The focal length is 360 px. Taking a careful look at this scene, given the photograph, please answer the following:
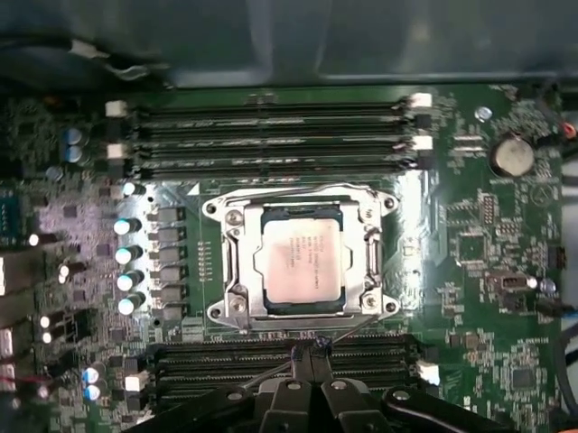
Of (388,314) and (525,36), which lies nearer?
(525,36)

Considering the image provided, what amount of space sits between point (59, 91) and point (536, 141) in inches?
10.06

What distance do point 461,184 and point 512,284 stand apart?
58 mm

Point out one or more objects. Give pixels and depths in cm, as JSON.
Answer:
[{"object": "cpu", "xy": [300, 260], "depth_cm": 18.5}, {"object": "green motherboard", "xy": [488, 271], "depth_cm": 19.6}, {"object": "metal-framed socket", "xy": [228, 271], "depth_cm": 19.0}]

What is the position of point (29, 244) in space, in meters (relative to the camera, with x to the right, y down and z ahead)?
(-0.138, 0.012, 0.189)

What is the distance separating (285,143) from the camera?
0.616ft

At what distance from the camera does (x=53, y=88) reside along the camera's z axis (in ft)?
0.589

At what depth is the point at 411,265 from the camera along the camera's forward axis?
0.195 m

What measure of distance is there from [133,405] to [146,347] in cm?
2.9

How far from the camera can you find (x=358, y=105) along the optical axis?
0.187m

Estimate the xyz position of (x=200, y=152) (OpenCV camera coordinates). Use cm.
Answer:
(-4.6, -3.6, 18.8)

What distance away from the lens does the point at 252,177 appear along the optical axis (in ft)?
0.623

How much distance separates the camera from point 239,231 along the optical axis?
0.189m

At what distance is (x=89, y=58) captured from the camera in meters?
0.149

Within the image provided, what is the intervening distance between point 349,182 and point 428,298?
7.7cm

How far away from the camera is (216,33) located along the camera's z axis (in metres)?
0.137
